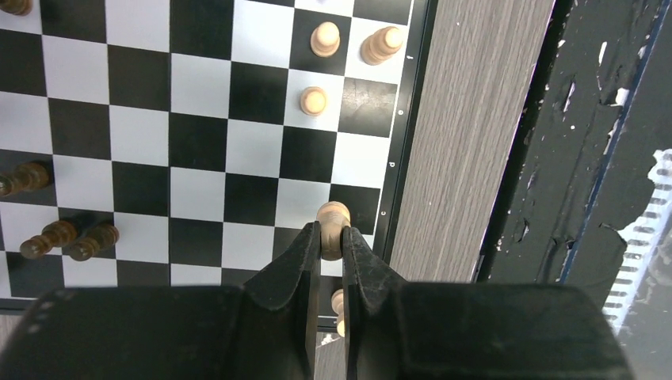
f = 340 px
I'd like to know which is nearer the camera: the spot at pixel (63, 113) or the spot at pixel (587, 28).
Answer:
The spot at pixel (63, 113), I think.
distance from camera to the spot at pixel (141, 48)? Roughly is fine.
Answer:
The spot at pixel (141, 48) sits about 18 centimetres away.
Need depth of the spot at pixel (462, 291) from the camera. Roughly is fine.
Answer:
Approximately 3 centimetres.
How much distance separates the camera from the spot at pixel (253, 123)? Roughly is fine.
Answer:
I'd estimate 20 centimetres.
